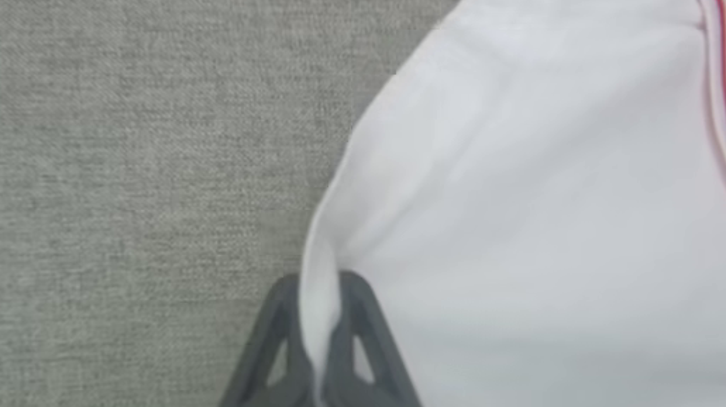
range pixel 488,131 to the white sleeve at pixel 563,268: 37 millimetres
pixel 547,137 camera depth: 172 millimetres
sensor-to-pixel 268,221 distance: 160 millimetres
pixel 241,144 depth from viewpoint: 164 millimetres
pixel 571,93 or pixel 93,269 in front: Pixel 93,269
